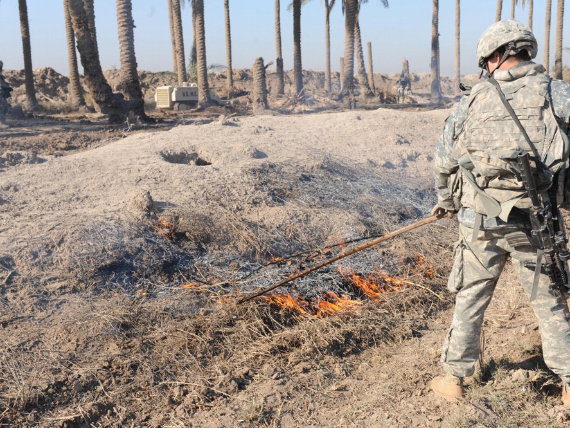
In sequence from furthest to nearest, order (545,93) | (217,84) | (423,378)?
(217,84) → (423,378) → (545,93)

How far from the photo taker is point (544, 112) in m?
2.44

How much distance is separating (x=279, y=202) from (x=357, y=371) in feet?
9.00

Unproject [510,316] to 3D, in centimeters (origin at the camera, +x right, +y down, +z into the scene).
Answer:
(165, 75, 384)

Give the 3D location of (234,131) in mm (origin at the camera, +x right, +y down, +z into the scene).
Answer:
(-775, -1274, 8235)

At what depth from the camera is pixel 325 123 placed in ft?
29.9

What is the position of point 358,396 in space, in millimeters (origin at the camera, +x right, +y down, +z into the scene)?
(426, 1059, 3066)

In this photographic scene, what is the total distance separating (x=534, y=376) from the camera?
292cm

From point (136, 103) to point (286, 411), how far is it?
11.5 metres

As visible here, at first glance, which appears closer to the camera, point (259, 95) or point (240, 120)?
point (240, 120)

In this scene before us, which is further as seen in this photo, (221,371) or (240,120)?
(240,120)

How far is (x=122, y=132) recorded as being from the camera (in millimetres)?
10852

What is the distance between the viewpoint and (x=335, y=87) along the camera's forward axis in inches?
1392

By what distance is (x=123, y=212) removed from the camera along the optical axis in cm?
502

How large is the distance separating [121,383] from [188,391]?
16.1 inches

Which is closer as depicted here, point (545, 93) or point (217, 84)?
point (545, 93)

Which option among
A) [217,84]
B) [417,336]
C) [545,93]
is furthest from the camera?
[217,84]

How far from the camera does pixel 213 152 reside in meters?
6.92

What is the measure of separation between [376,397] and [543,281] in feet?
3.70

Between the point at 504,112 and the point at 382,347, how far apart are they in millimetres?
1900

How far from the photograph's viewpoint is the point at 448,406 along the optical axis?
281 cm

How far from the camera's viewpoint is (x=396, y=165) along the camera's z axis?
25.7ft

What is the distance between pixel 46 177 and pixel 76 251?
5.85 feet
